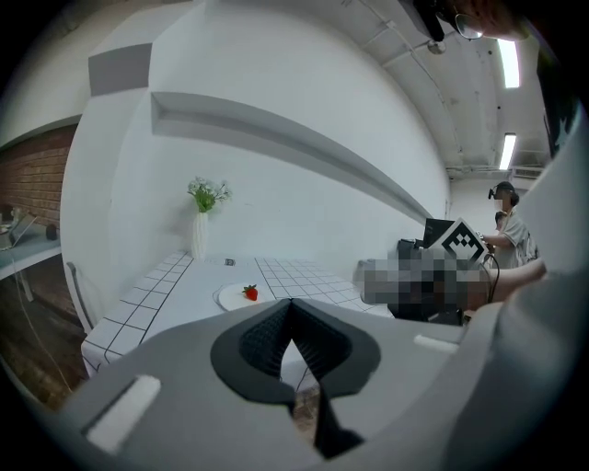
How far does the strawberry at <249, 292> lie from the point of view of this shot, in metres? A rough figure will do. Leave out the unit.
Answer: 0.35
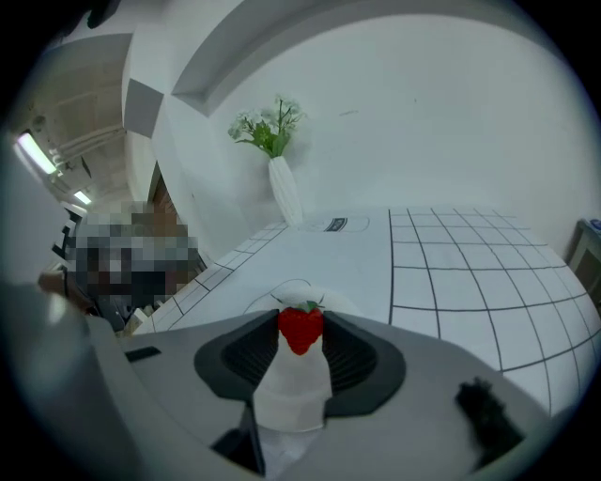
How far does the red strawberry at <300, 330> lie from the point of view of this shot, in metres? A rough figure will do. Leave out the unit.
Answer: 0.10
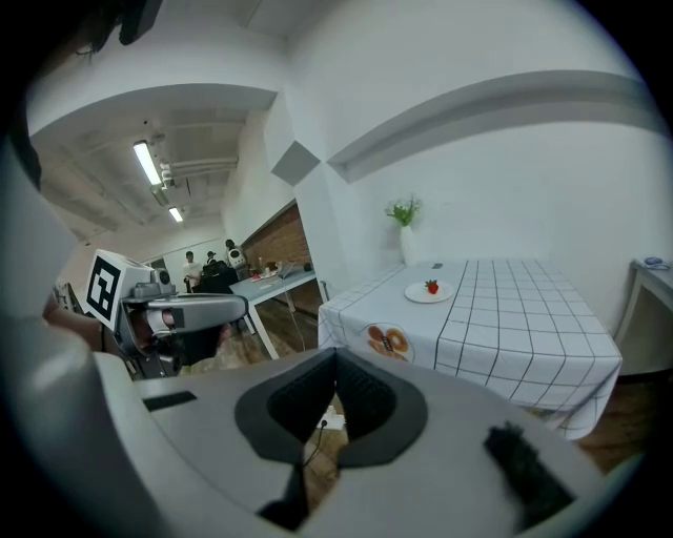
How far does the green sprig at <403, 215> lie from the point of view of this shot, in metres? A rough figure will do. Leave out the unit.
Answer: 0.71
